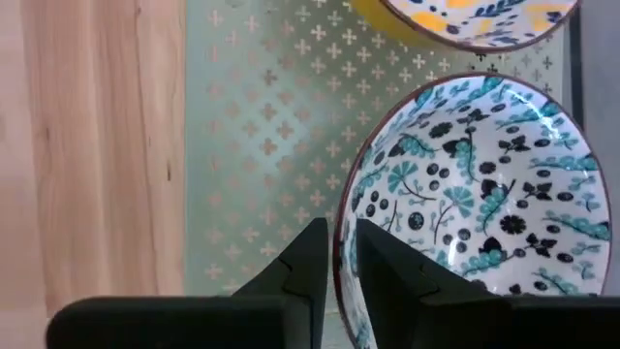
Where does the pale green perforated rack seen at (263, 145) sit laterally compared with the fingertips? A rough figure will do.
3 cm to the left.
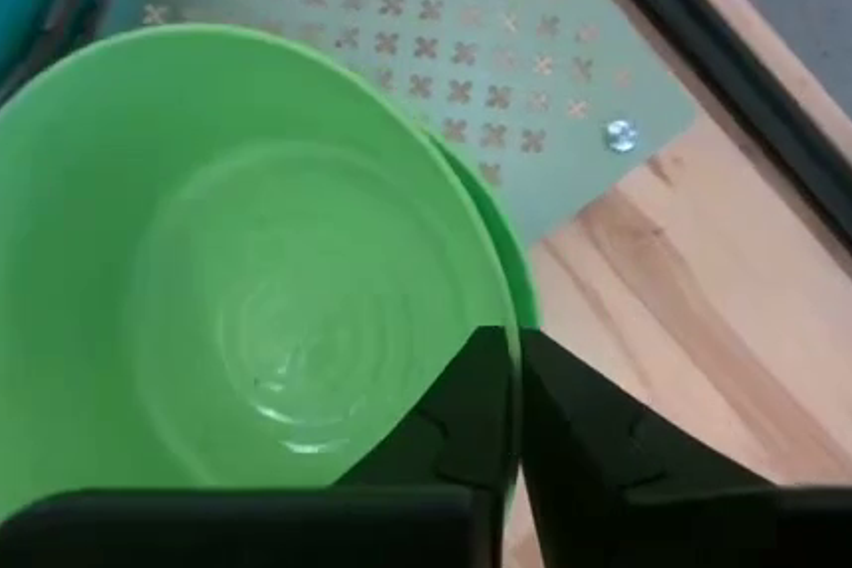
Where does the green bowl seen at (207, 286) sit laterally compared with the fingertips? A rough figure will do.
6 cm to the left.
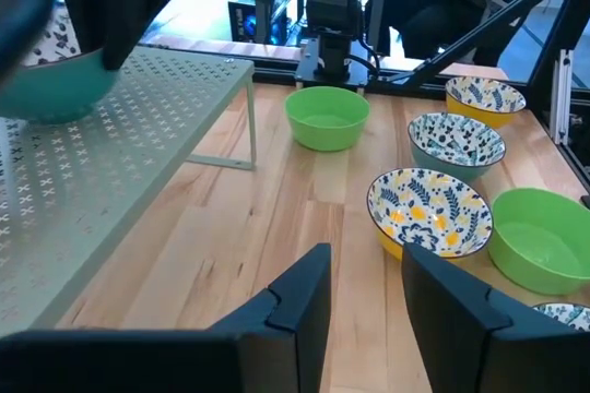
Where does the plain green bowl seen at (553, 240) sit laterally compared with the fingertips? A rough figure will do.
23 cm to the right.
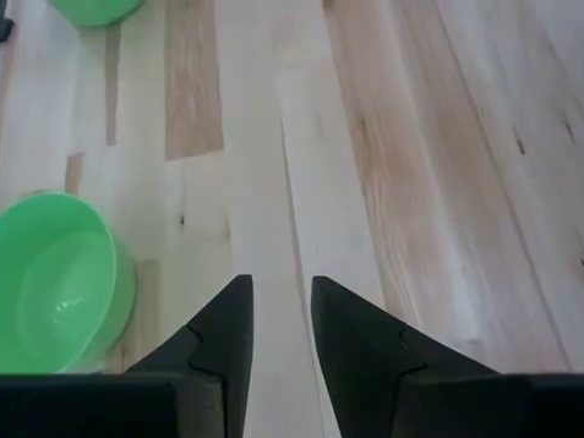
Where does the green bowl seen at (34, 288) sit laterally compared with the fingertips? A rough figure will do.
16 cm to the left.
